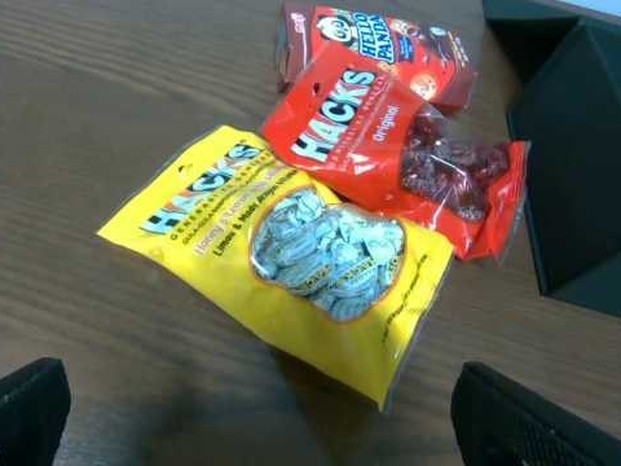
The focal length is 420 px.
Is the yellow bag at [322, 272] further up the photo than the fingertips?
Yes
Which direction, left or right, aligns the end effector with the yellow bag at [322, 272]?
Right
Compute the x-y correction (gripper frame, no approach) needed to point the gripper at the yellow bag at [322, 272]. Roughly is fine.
0.03m to the right and 0.03m down
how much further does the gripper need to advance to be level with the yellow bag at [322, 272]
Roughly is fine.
0.09m
